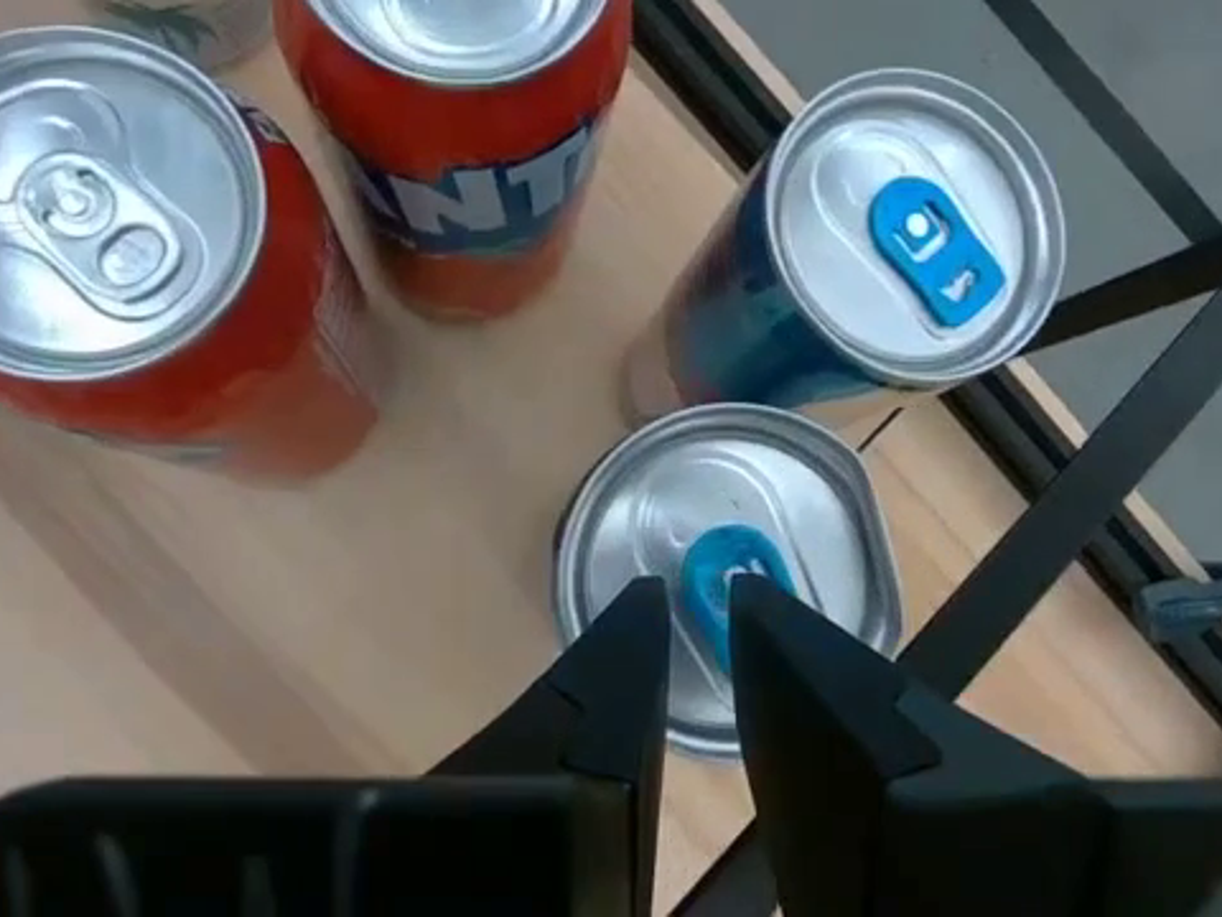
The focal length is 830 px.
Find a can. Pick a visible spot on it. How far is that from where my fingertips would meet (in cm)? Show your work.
Where the fingertips would meet: pixel (712, 604), depth ≈ 10.9 cm
Can: pixel (120, 276), depth ≈ 12.2 cm
Ahead = object depth - fingertip depth = 12.2 - 10.9 = 1.3 cm
Right of the fingertips ≈ -8.7 cm
Down from the fingertips ≈ -4.7 cm
Total distance = √(ahead² + right² + down²) = √(1.3² + (-8.7)² + (-4.7)²) = 10.0 cm
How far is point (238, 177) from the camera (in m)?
0.13
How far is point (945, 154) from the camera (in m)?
0.14
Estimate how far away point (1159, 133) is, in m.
1.40
